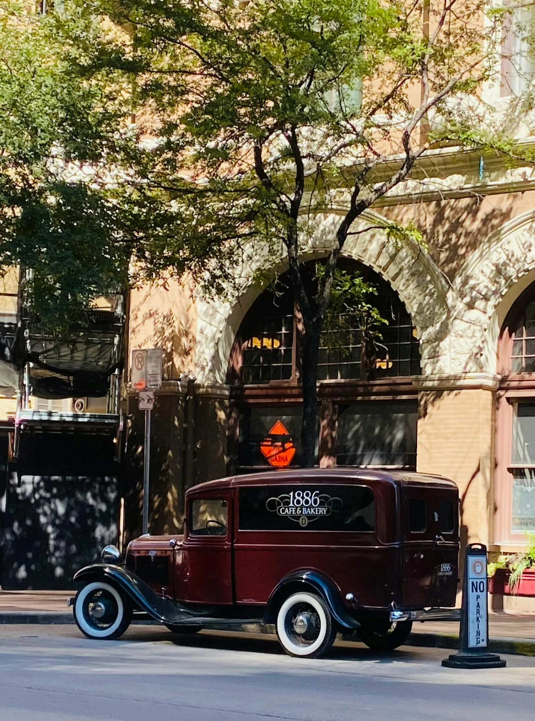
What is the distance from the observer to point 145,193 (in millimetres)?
15914

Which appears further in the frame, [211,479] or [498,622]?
[211,479]

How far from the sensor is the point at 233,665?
436 inches

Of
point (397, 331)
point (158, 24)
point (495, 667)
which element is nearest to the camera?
point (495, 667)

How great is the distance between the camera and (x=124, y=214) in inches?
623

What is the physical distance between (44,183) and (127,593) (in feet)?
19.7

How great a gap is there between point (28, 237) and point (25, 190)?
75cm

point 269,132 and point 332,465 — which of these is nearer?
point 269,132

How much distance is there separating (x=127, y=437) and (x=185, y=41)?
25.1ft

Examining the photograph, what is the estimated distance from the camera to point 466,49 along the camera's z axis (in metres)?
15.8

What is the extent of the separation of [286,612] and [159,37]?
7.39m

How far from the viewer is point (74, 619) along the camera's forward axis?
45.8 ft

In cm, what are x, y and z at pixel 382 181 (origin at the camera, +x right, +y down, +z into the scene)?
(180, -282, 1773)

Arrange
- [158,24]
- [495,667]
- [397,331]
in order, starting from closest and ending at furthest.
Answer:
[495,667]
[158,24]
[397,331]

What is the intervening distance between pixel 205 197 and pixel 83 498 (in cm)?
670

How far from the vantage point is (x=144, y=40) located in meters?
14.3

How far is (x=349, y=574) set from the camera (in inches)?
467

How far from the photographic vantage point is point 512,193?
16.7 m

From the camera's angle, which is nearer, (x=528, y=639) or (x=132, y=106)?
(x=528, y=639)

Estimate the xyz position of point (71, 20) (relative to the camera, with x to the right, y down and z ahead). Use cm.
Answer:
(-271, -470, 1562)

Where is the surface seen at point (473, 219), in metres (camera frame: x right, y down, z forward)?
(3.11, -2.13, 17.05)

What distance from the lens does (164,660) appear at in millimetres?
11164

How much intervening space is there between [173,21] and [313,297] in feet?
14.7
